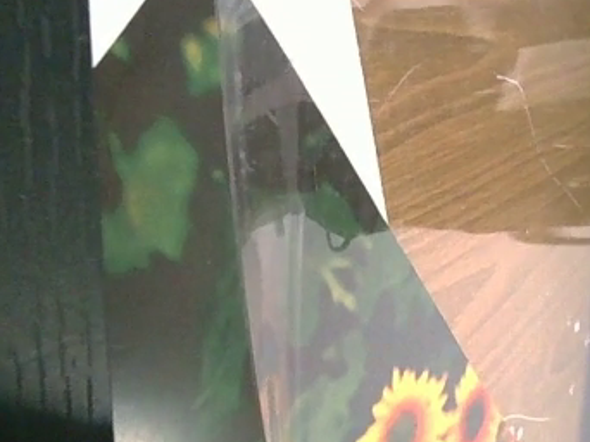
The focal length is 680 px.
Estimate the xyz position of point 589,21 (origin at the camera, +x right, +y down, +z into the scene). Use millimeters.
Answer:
(109, -73, 262)

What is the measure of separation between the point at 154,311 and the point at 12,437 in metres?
0.047

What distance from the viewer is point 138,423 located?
0.368ft

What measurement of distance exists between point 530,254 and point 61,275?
20.7cm

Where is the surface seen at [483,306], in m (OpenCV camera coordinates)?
(0.061, 0.028, 0.219)

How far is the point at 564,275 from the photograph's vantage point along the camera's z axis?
0.275 m

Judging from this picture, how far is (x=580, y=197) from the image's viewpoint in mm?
277

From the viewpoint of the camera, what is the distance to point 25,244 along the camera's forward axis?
68mm

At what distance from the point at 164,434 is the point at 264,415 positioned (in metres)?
0.027

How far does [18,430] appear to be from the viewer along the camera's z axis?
68mm

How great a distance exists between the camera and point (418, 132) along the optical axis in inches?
6.97

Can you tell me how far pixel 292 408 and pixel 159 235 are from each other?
52 millimetres

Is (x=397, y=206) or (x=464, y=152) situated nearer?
(x=397, y=206)

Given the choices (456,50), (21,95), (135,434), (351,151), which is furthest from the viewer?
(456,50)

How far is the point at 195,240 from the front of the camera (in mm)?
120

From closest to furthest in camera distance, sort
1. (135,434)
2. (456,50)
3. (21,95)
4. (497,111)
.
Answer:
(21,95) → (135,434) → (456,50) → (497,111)

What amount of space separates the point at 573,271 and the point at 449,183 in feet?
0.391

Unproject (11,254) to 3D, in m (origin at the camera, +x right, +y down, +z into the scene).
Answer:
(-0.028, 0.003, 0.066)

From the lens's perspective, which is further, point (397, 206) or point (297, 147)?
point (397, 206)

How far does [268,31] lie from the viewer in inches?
5.12

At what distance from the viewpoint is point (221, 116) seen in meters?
0.123

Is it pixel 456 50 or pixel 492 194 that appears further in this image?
pixel 492 194
